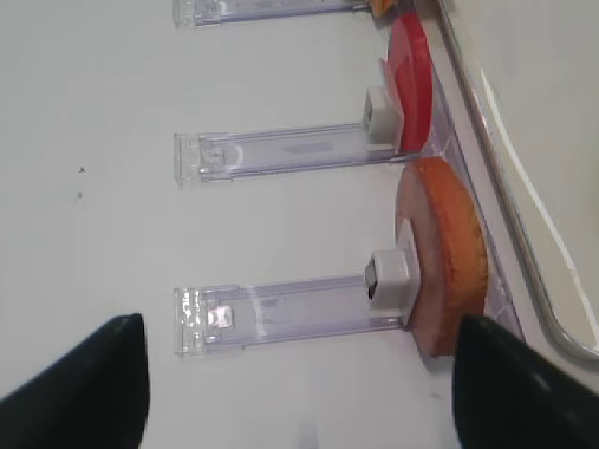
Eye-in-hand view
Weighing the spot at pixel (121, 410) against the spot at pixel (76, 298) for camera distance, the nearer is the spot at pixel (121, 410).
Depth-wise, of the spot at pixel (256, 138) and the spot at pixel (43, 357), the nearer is the spot at pixel (43, 357).
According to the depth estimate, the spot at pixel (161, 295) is 33 cm from the camera.
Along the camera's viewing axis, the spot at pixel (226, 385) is 31 cm out.
